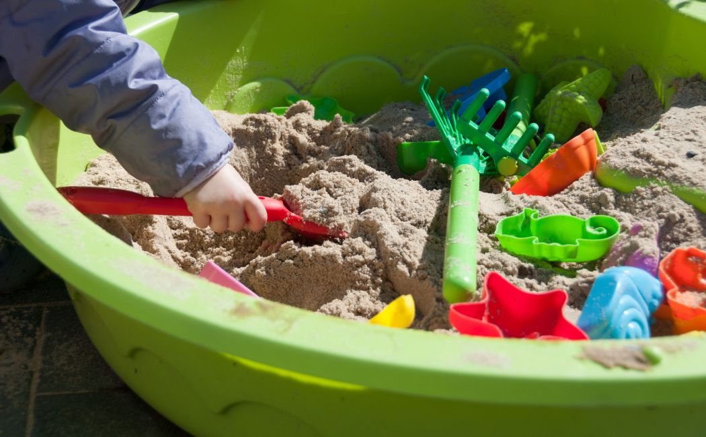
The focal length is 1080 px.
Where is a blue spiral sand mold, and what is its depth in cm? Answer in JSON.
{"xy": [620, 304], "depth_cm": 78.1}
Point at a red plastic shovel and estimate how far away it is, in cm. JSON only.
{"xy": [175, 208], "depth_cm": 93.0}
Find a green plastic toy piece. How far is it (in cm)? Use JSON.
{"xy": [457, 196], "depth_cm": 93.4}
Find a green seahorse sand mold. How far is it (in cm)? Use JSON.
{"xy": [557, 236], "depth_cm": 91.1}
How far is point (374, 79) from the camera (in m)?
1.254
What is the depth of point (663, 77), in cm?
112.1
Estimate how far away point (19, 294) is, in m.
1.037
